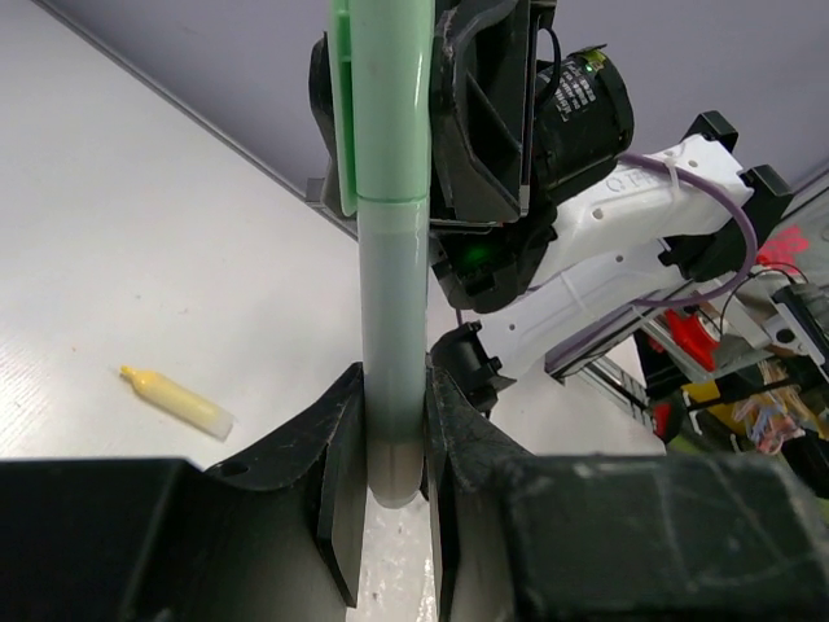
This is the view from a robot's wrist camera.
real length of the pale yellow tube: 10.5 centimetres.
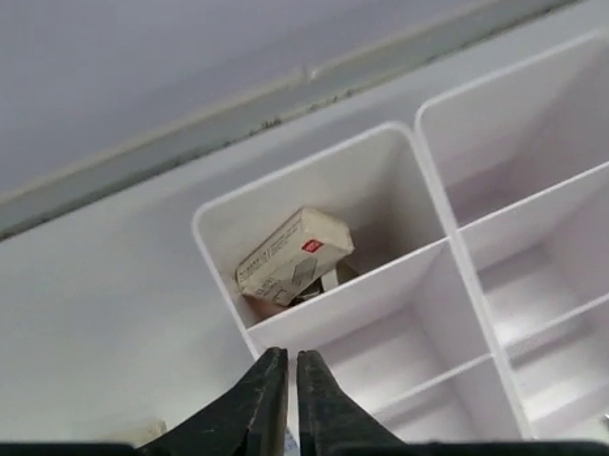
real length of the boxed eraser: 5.9 centimetres.
